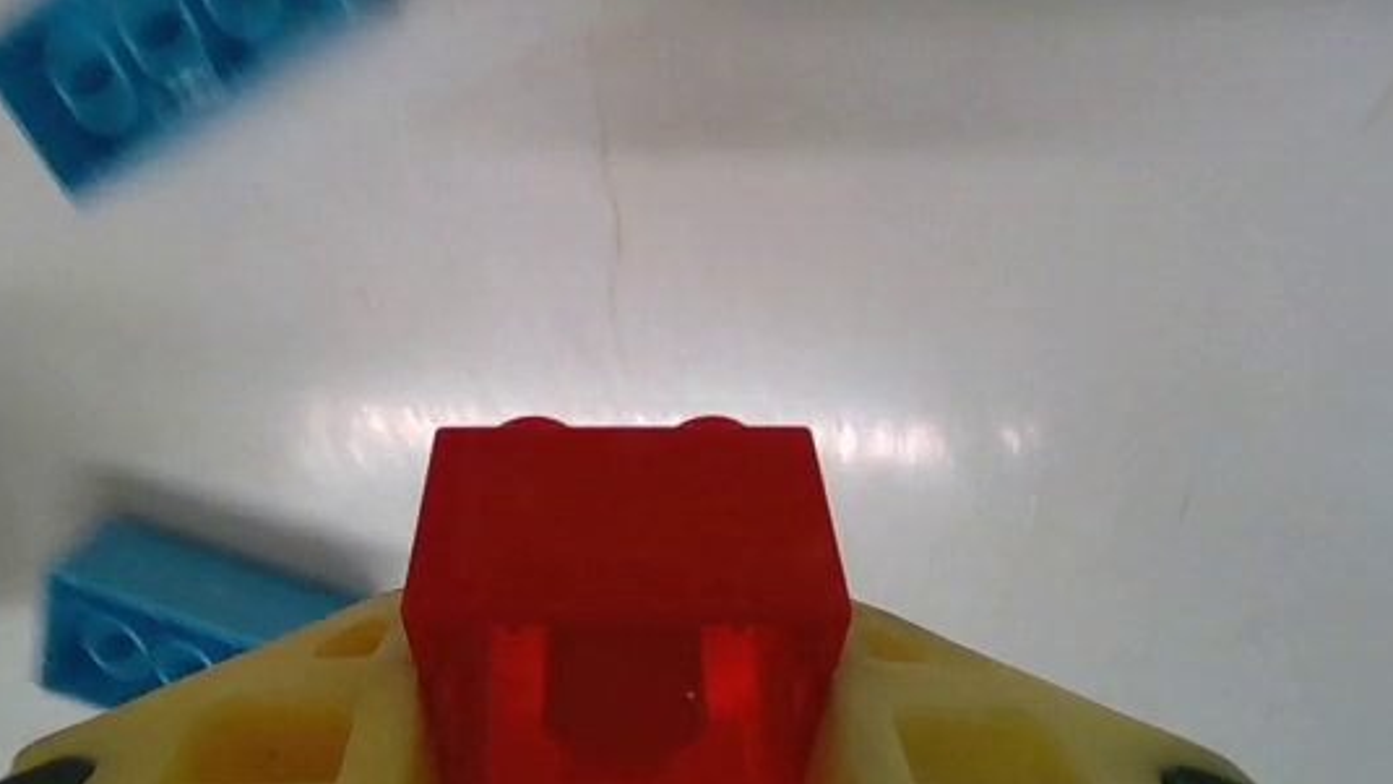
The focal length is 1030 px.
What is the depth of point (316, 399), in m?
0.207
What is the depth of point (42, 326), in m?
0.212
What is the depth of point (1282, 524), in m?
0.184
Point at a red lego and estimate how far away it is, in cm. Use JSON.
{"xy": [626, 600], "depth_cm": 7.9}
